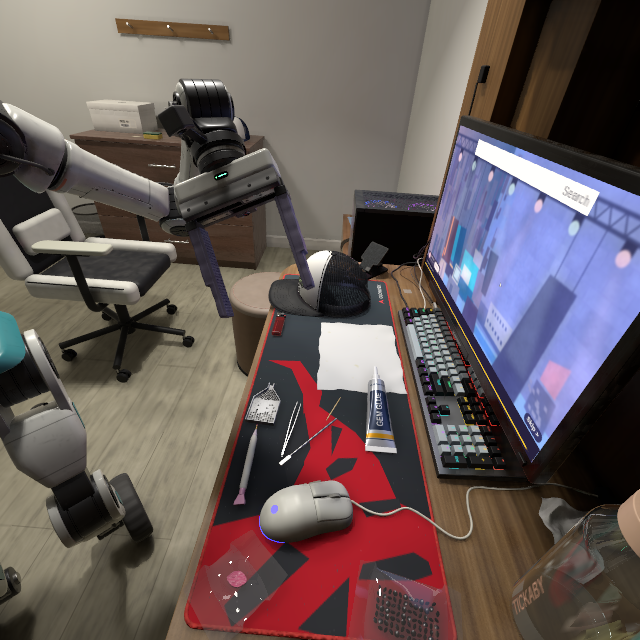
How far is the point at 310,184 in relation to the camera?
2.654m

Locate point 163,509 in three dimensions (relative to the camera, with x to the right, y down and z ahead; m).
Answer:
(-0.533, 0.645, 1.184)

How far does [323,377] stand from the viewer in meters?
0.684

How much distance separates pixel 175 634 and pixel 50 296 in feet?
4.956

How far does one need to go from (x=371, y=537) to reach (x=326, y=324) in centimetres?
46.5

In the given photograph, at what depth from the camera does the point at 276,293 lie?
2.922 ft

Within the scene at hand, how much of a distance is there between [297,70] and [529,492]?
258.7cm

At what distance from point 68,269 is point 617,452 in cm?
191.0

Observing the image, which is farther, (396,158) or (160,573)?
(396,158)

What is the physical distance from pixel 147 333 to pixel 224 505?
1.688 meters

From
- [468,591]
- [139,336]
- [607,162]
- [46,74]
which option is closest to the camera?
[607,162]

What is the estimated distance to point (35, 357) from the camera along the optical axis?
686 millimetres

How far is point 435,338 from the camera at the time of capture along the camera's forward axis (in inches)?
30.34

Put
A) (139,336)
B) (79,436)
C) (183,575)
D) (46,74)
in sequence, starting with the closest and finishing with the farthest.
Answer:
(79,436) → (183,575) → (139,336) → (46,74)

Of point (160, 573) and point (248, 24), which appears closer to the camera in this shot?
point (160, 573)

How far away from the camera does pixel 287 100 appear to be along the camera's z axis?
7.695 feet

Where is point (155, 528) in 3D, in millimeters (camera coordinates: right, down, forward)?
(-537, 681, 1134)

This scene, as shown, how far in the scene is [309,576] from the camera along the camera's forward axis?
0.415 m

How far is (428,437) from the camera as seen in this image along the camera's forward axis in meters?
0.579

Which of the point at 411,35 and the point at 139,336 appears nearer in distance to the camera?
the point at 139,336

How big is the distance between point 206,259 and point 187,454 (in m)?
1.155

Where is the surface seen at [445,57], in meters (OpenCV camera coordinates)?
(0.592, -1.238, 1.639)

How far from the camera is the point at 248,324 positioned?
149.7 centimetres
